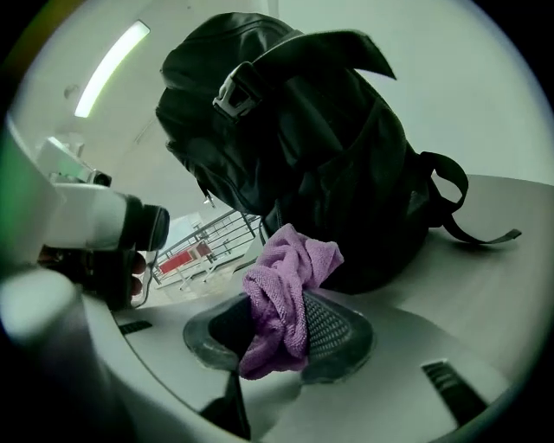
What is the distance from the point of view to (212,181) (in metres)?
0.181

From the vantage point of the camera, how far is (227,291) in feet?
1.019

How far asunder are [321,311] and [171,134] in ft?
0.818

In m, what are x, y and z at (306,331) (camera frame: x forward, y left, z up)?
(0.076, -0.019, -0.076)

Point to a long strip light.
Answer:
[111, 67]

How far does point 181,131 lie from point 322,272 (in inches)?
9.01

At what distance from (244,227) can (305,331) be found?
3.322m

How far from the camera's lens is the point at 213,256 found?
332.2cm

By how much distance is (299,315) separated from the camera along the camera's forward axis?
0.079 metres

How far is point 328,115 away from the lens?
0.094 meters

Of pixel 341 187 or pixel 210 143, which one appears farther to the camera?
pixel 210 143

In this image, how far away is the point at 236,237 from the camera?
128.00 inches

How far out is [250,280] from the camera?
0.089 meters

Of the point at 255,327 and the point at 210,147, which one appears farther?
the point at 210,147

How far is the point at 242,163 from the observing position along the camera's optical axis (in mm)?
143

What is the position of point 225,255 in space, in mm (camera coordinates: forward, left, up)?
(3281, 1457, -851)

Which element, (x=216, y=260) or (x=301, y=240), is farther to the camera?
(x=216, y=260)

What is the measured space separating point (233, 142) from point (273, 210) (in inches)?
3.64
